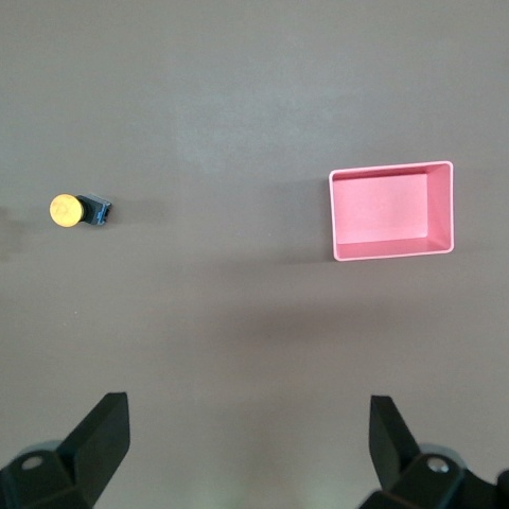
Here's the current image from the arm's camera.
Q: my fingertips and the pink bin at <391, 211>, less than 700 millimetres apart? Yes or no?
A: yes
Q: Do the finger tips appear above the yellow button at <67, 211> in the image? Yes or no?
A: no
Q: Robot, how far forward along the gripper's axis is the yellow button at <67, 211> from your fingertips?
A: 0.334 metres
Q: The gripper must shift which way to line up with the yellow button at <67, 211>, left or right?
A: left
